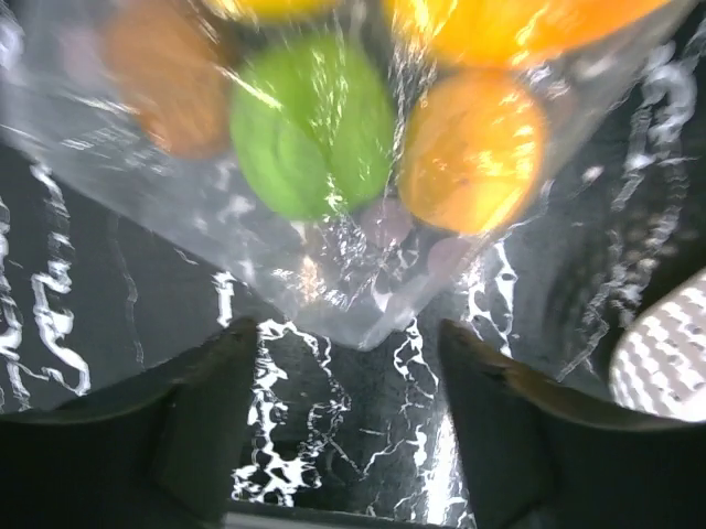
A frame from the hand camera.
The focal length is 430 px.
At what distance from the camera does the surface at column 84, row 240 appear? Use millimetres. 252 millimetres.
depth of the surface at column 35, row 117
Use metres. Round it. 0.23 metres.
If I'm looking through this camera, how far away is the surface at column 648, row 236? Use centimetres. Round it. 22 centimetres.
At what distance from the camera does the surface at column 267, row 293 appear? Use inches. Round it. 10 inches.
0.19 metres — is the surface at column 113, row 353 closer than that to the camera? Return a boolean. False
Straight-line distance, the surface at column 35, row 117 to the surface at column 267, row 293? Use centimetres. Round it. 15 centimetres.
